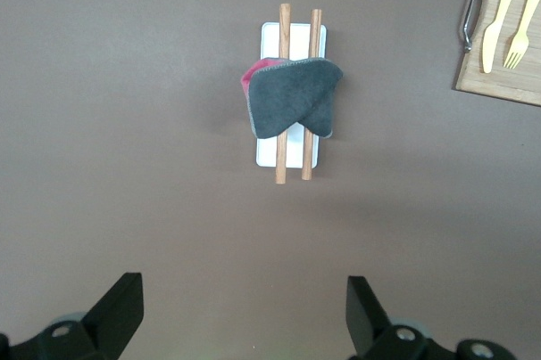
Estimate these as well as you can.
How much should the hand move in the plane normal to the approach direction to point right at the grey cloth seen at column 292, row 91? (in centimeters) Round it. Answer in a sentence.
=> Aligning the claw with the grey cloth seen at column 292, row 91 in the gripper frame takes 4 centimeters right and 13 centimeters up.
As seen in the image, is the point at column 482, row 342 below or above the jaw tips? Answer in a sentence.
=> In the image, the point at column 482, row 342 is below the jaw tips.
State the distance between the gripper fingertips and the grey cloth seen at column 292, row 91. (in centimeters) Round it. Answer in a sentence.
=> The grey cloth seen at column 292, row 91 sits 33 centimeters from the gripper's fingertips.
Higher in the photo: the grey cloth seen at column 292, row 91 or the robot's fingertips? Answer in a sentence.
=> The grey cloth seen at column 292, row 91 is higher in the photo.
